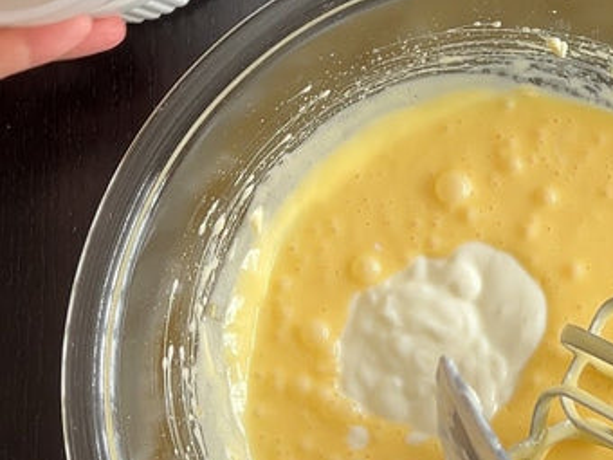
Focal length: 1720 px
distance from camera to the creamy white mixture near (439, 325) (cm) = 52.8
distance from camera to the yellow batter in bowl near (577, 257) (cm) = 53.3
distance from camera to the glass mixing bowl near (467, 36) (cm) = 53.2
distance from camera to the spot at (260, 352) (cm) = 54.3
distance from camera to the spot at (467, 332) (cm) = 52.9
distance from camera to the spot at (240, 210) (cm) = 53.7
